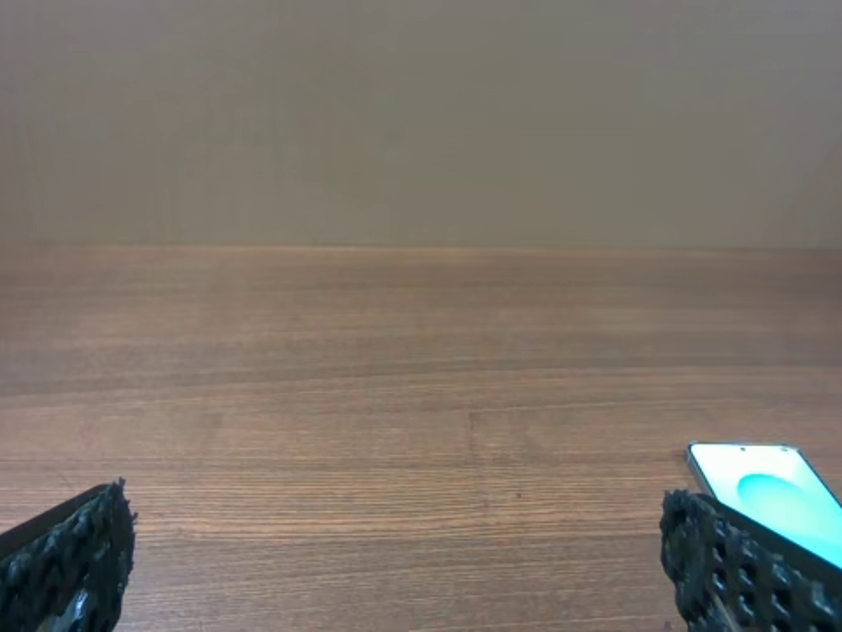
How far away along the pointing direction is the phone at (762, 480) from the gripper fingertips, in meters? The phone at (762, 480) is 0.185 meters ahead.
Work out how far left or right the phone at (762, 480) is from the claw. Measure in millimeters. Around 207 millimeters to the right.
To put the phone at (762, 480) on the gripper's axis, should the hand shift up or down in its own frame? Move down.
